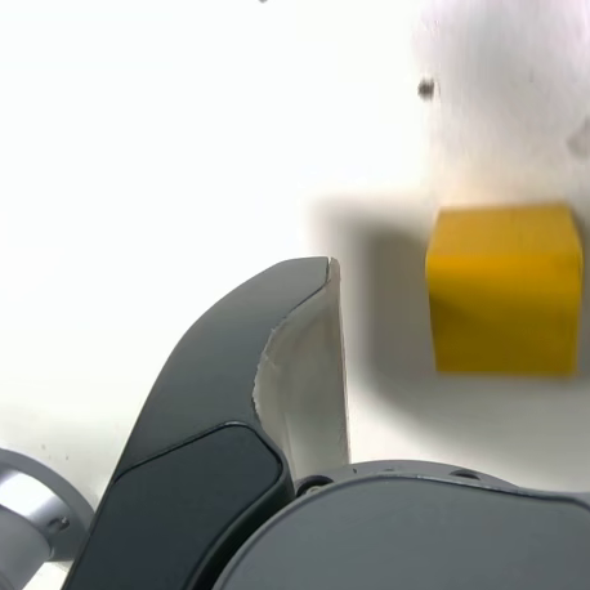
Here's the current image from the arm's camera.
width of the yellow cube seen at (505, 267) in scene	40 mm
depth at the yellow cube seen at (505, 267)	135 mm
